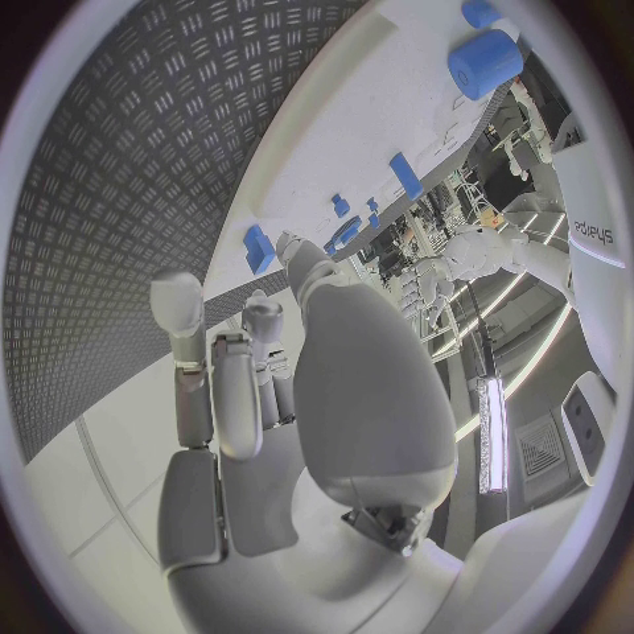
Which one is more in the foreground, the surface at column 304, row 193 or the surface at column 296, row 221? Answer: the surface at column 304, row 193
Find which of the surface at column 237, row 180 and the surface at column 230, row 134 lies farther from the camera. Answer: the surface at column 237, row 180
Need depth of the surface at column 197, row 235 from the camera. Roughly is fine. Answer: roughly 107 millimetres
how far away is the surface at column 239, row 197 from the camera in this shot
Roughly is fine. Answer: roughly 101 millimetres
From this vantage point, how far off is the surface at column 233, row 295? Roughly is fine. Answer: roughly 257 millimetres
